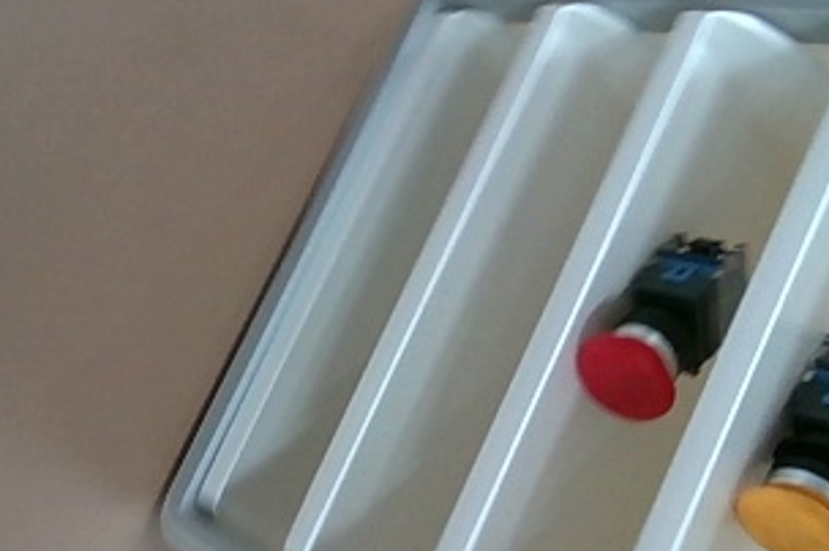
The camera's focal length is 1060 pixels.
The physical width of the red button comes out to 1.4 inches.
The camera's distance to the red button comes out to 14.6 inches.
